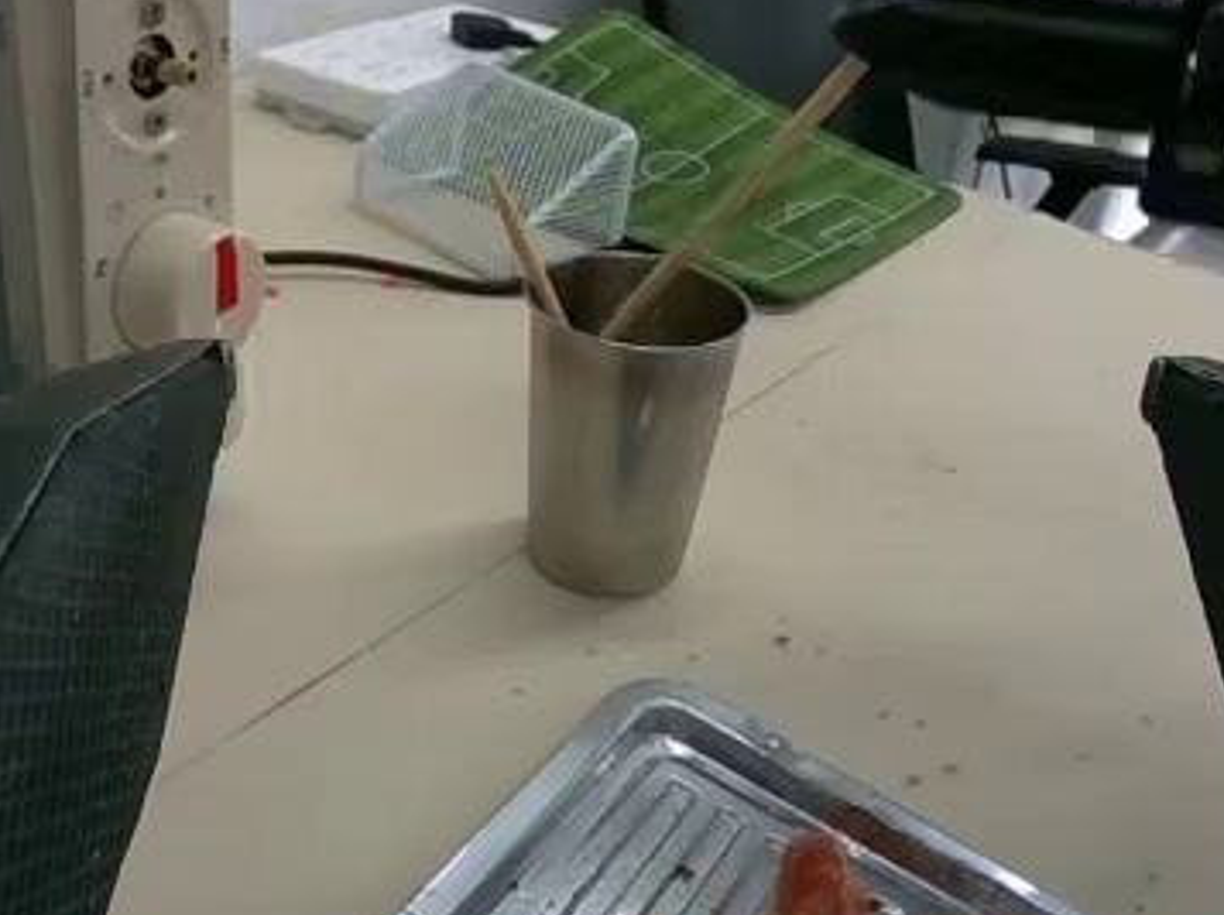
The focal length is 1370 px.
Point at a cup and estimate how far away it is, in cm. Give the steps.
Pixel: (629, 416)
Edges: (564, 586), (639, 319)
Size in pixels = √((639 − 564)² + (586 − 319)²) = 277 px
Actual size ≈ 8.1 cm
Depth = focal length × actual size / size in pixels = 1370 × 8.1 / 277 = 40.1 cm
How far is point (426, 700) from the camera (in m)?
0.340
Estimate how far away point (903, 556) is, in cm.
42.9
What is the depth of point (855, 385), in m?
0.535
